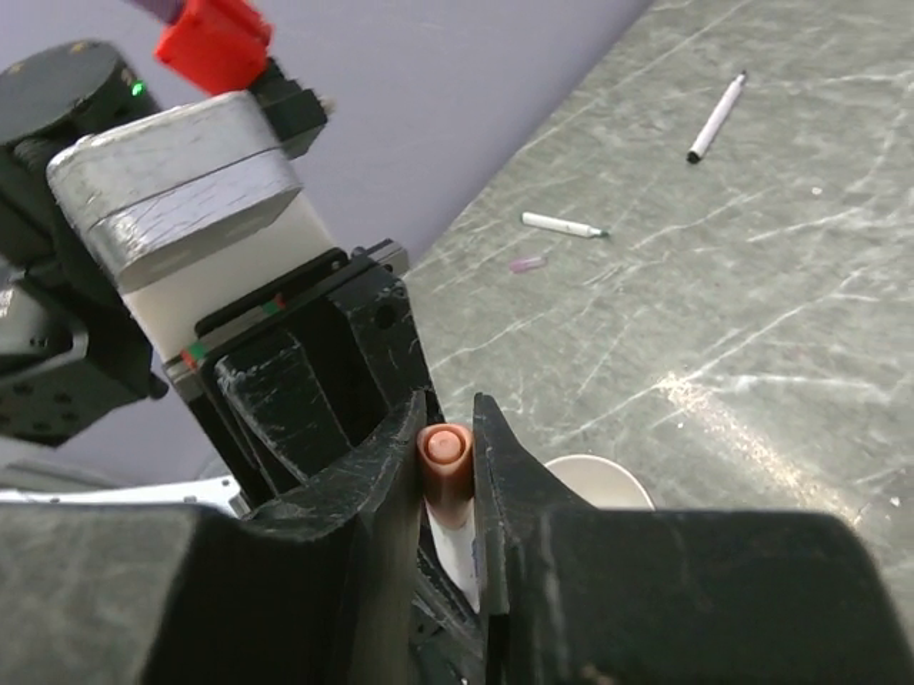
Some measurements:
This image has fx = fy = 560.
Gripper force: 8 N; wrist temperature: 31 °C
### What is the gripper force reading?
8 N

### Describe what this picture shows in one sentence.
A gripper holds a marker with an orange-brown end above a grey-green marbled surface, with another robot arm on the left and two white markers lying further away.

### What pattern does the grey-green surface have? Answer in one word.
Marbled

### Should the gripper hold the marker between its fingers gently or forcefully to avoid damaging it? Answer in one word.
Gently

